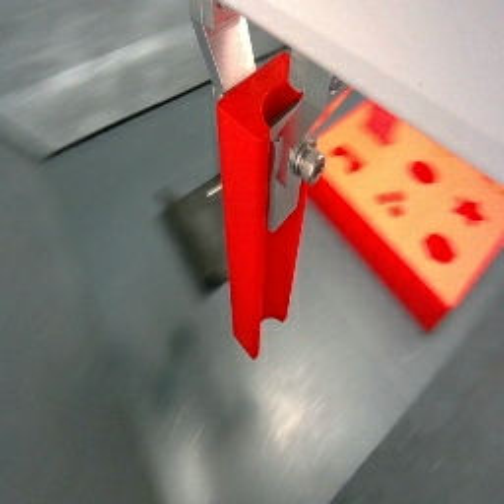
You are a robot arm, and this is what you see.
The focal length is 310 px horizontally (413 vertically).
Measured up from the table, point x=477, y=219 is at 0.049 meters.
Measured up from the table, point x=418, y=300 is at 0.025 meters.
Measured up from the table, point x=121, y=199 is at 0.000 meters.
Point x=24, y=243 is 0.041 meters above the table.
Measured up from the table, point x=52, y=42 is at 0.087 meters.
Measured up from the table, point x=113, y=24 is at 0.085 meters.
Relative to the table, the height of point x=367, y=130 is 0.049 meters.
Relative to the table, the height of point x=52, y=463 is 0.063 meters.
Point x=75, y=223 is 0.000 meters above the table.
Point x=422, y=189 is 0.049 meters above the table.
